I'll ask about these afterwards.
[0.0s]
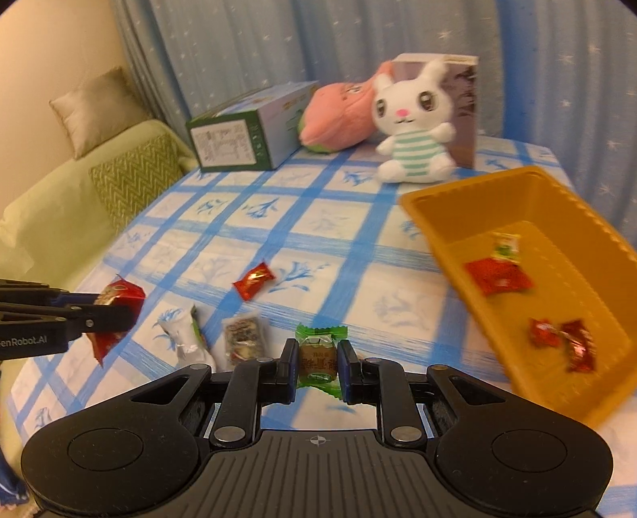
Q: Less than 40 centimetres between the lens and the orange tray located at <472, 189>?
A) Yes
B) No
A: A)
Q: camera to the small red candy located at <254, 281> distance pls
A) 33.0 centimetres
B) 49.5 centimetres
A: A)
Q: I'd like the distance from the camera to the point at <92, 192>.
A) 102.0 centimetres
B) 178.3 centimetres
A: A)
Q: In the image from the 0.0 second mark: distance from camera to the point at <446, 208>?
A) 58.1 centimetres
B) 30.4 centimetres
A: B)
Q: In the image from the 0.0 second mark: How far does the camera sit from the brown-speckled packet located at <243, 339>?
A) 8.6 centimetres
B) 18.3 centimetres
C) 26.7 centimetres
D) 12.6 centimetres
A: C)
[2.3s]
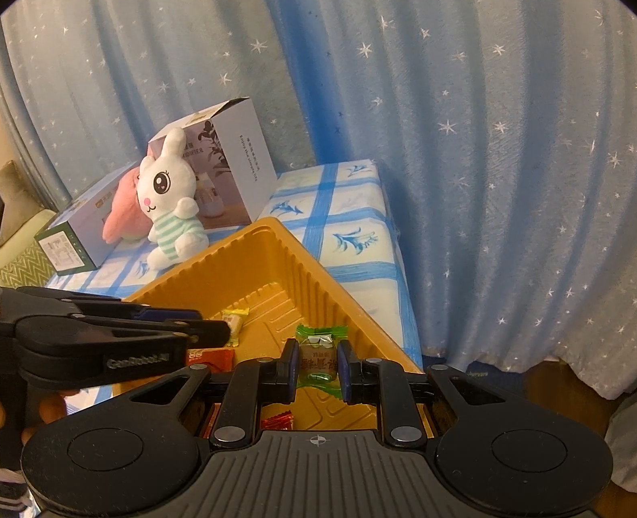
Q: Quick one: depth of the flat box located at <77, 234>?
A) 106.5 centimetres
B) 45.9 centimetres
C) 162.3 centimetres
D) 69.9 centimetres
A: B)
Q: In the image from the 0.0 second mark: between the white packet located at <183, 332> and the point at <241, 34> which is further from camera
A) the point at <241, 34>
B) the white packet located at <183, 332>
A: A)
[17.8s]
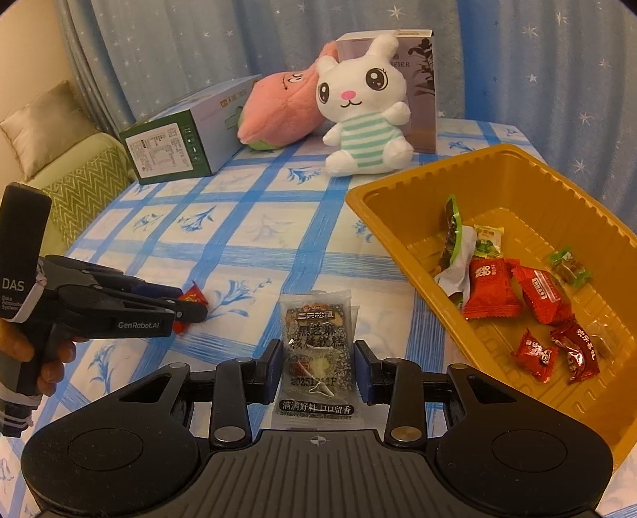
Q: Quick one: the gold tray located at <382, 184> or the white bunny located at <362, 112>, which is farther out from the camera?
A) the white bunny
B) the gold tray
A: A)
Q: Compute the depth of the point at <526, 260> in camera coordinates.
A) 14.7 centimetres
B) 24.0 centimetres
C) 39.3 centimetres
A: B)
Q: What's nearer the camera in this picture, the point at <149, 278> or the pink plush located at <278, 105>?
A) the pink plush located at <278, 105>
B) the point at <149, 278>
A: B)
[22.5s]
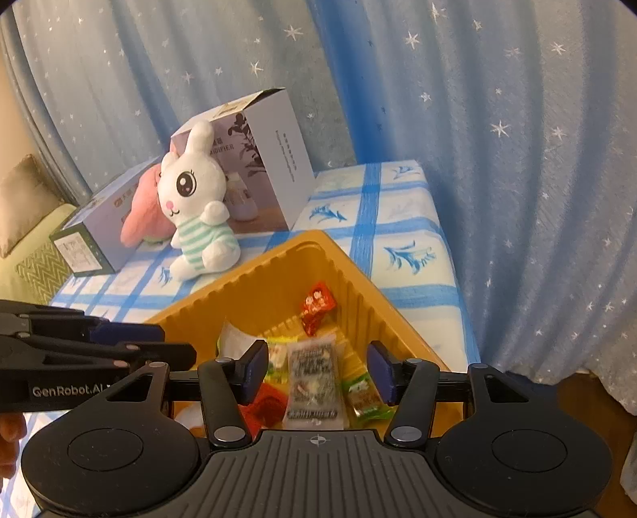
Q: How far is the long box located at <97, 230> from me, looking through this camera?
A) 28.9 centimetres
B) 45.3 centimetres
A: B)
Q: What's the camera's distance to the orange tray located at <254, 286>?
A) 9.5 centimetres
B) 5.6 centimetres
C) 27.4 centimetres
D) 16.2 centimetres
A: C)
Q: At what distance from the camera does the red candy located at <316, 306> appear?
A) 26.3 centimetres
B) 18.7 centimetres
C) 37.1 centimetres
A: A)
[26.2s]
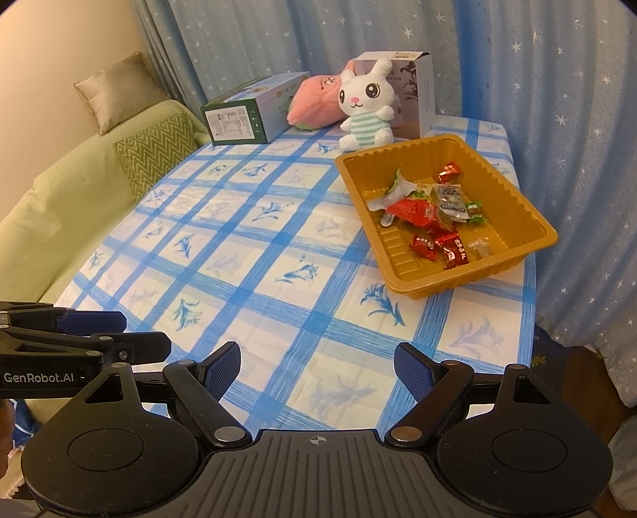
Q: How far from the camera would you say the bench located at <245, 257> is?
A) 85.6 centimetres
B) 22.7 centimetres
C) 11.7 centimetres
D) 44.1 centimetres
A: D)
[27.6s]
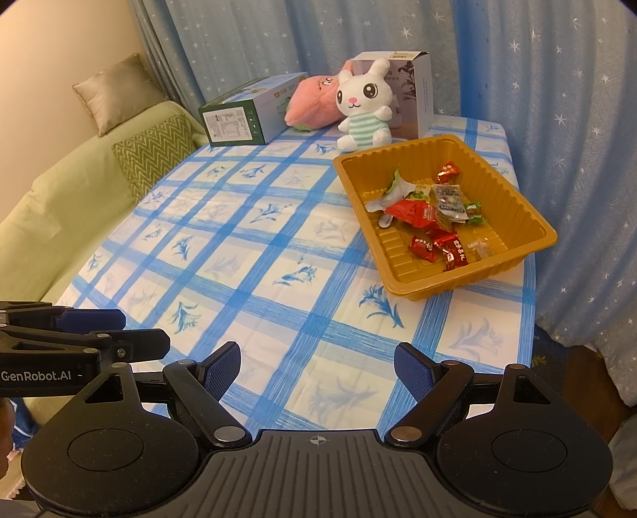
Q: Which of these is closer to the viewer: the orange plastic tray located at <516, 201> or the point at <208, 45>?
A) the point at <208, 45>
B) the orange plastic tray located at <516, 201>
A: B)
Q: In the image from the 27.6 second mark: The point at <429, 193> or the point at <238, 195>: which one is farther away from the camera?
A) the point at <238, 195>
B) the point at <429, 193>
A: A)
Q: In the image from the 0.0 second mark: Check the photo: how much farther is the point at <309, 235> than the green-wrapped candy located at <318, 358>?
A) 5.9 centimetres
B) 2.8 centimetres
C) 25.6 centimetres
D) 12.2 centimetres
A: C)
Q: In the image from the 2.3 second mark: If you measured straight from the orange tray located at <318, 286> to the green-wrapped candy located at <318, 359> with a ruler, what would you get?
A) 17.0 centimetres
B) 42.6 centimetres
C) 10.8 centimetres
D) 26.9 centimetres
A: C)
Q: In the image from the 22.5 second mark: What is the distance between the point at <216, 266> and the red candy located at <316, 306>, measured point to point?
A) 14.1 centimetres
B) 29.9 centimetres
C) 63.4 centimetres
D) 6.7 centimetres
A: A)
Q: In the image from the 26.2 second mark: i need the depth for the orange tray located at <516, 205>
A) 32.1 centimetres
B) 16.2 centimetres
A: A)
